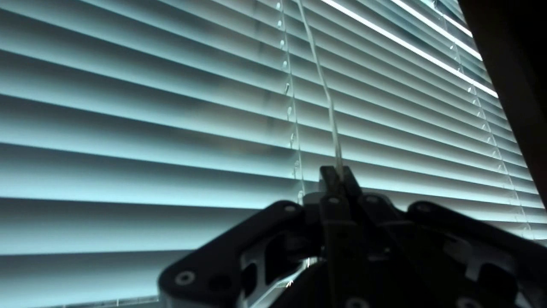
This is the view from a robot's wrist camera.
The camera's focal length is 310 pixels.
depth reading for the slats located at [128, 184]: 16.6 cm.
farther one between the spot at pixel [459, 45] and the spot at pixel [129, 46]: The spot at pixel [459, 45].
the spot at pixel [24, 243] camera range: 13.5 cm.
